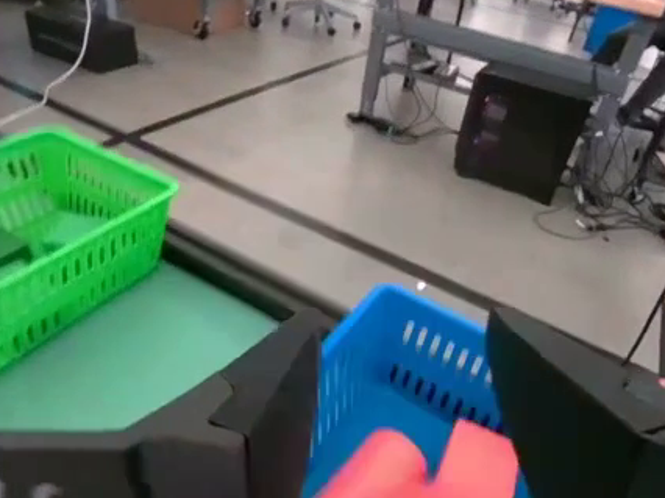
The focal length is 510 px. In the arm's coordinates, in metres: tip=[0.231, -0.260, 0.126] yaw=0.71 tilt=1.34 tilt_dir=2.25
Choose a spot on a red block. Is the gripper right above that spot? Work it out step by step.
Red block: at (391, 465)
Spot straight below the gripper: below the image
Gap right in the image ≈ 0.015 m
Gap up in the image ≈ 0.028 m
Image right, in the arm's axes = (cos(yaw), sin(yaw)) = (cos(0.71), sin(0.71)) = (0.758, 0.652)
Image up, in the arm's axes = (-sin(yaw), cos(yaw)) = (-0.652, 0.758)
Move = gap right · image right + gap up · image up = 0.015 · (0.758, 0.652) + 0.028 · (-0.652, 0.758) = (-0.007, 0.031) m
Goal = tip + move = (0.231, -0.260) + (-0.007, 0.031) = (0.224, -0.229) m
Distance to move = √((-0.007)² + 0.031²) = 0.032 m
Lined up (within 0.02 m)? 0.032 ≥ 0.02, so no
